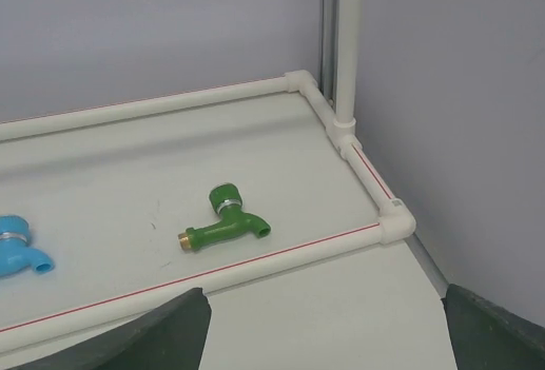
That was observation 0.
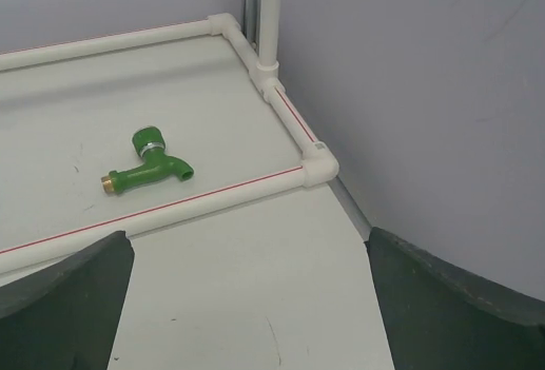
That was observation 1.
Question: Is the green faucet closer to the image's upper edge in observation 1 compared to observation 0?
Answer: yes

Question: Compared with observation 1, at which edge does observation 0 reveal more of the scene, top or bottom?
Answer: top

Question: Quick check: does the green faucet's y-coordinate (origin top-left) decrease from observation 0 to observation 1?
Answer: yes

